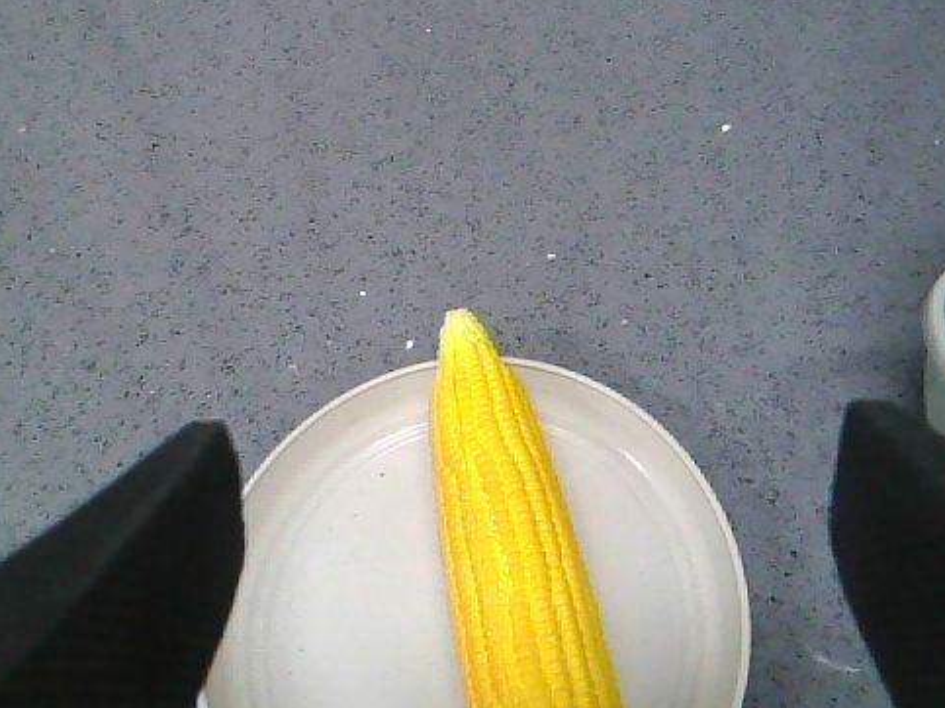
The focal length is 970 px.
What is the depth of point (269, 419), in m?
0.423
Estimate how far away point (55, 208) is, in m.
0.501
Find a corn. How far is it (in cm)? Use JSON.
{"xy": [539, 669], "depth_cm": 30.9}
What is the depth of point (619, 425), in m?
0.398
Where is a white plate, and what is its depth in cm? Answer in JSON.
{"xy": [337, 640], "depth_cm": 35.5}
